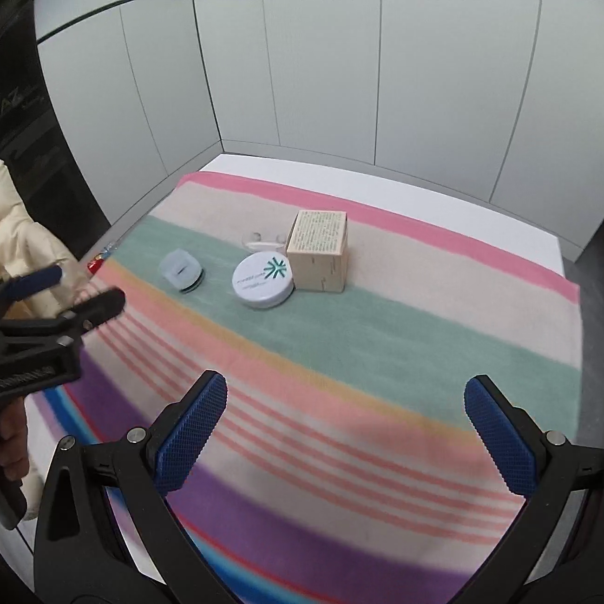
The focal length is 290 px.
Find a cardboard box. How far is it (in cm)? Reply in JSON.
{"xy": [318, 239], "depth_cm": 21.7}
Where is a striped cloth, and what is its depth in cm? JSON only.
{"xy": [343, 476], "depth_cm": 16.3}
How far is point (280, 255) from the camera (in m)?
0.255
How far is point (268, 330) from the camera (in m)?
0.228
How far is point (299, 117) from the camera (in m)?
1.010
